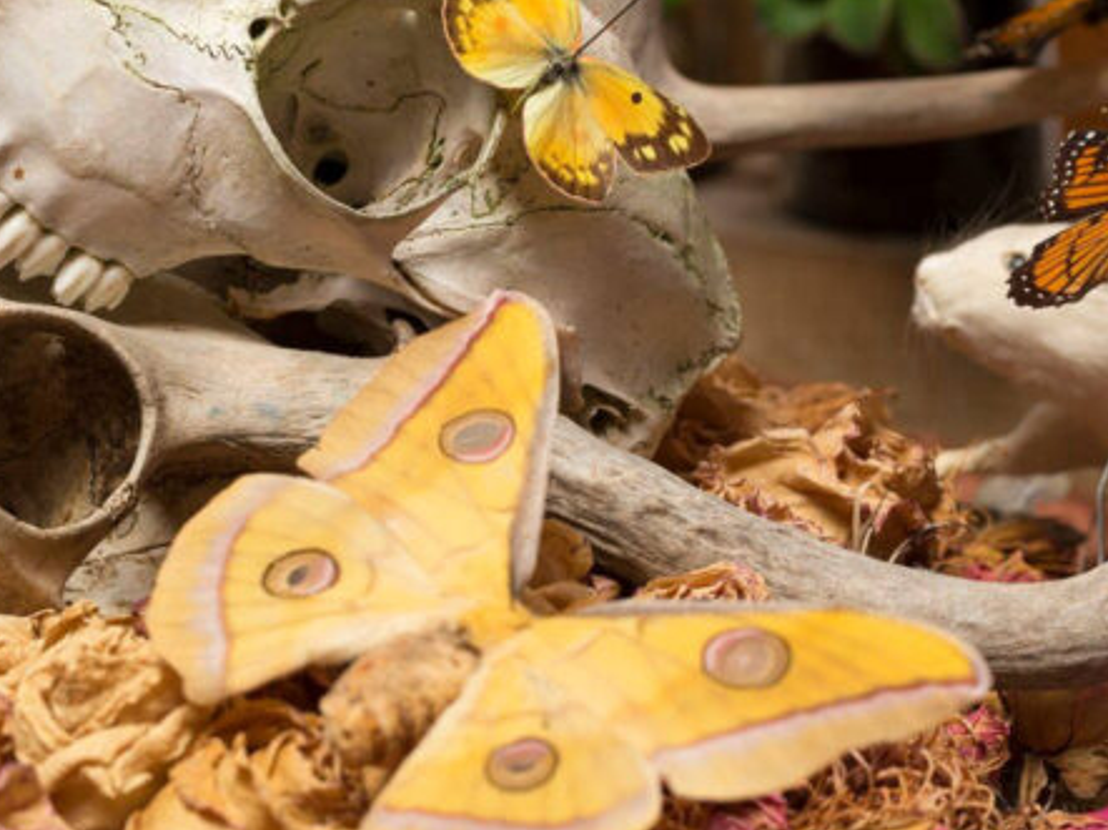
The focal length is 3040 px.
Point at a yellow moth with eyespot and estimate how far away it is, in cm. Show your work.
Position in the image: (540, 680)
Edges: (209, 510), (908, 733)
Size in the image = √((908 - 209)² + (733 - 510)²) = 734 px
True size ≈ 14.5 cm
Distance from the camera = focal length × true size / size in the image = 3040 × 14.5 / 734 = 60.1 cm
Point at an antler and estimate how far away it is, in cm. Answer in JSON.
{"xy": [976, 610], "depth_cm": 68.9}
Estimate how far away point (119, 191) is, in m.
0.709
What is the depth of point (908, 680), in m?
0.567
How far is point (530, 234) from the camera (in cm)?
75.2
